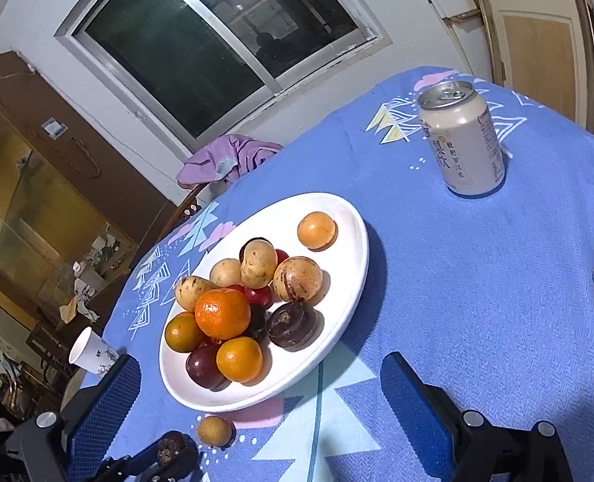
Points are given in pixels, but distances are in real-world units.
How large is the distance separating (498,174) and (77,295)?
175.8 centimetres

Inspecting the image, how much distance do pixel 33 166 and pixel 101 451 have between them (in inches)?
59.22

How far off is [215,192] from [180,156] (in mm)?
273

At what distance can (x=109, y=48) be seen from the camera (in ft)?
3.716

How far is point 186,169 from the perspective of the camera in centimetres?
120.1

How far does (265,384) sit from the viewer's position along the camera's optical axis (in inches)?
8.79

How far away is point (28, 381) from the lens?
2.110 m

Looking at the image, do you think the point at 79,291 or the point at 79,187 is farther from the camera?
the point at 79,291

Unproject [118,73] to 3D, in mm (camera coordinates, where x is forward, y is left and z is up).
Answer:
(1201, 894, 922)

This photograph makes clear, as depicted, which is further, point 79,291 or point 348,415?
point 79,291

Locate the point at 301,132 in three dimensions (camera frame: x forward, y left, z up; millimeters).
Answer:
(1354, -28, 511)

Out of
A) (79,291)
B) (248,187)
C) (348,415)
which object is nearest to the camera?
(348,415)

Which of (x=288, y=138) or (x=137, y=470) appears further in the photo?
(x=288, y=138)

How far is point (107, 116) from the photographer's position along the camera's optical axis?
1.227 metres

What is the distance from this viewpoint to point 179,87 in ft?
4.379

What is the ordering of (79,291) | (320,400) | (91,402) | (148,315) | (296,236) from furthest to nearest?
(79,291) → (148,315) → (296,236) → (320,400) → (91,402)

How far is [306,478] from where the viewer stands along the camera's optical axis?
15.3 centimetres

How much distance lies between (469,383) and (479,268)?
0.086m

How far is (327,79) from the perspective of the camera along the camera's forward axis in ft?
3.959

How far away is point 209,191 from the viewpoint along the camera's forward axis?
1535 mm

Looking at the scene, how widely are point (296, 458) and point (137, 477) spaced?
0.670ft

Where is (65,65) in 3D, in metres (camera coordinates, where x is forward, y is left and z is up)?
(1.001, 1.129, 0.963)

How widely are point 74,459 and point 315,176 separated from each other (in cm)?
43.1
